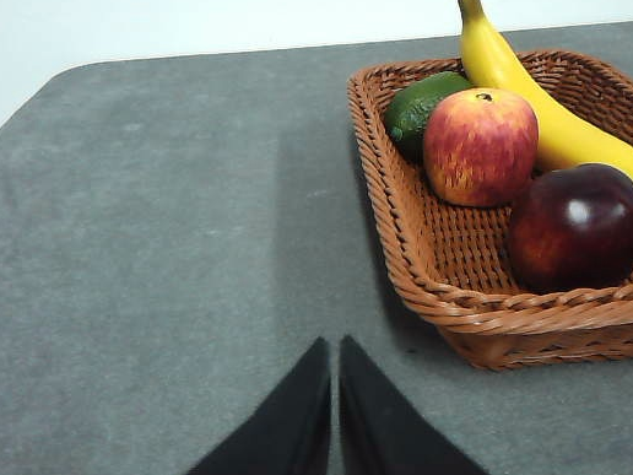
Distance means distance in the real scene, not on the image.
dist the spot at <217, 139> to the spot at <257, 264> - 19 centimetres
shallower of the spot at <38, 97> and the spot at <257, 264> - the spot at <257, 264>
the spot at <591, 381> camera distance - 25 centimetres
nearer of the spot at <324, 204> and the spot at <258, 103> - the spot at <324, 204>
